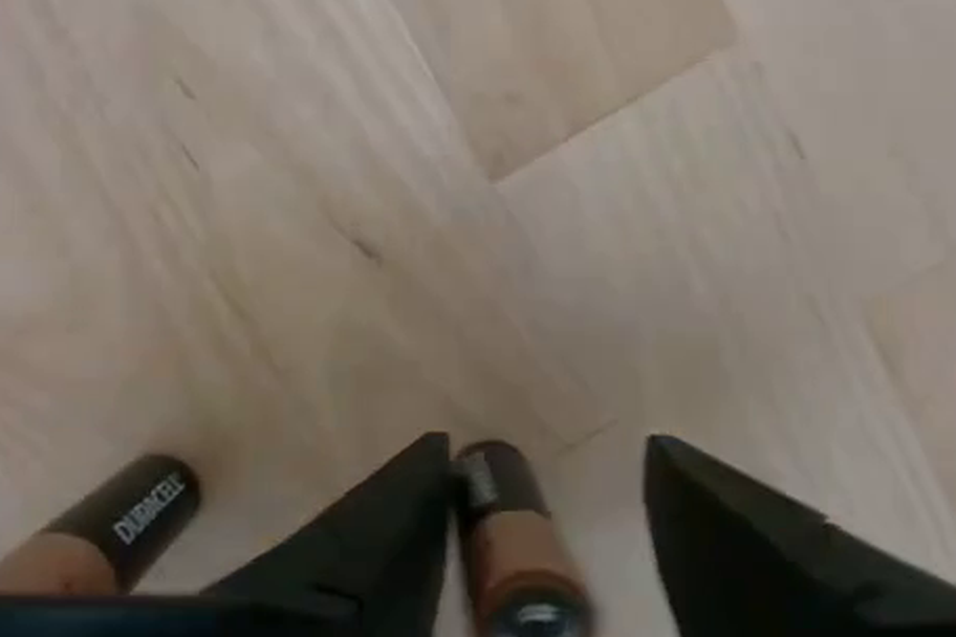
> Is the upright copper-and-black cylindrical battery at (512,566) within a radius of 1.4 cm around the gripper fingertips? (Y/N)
N
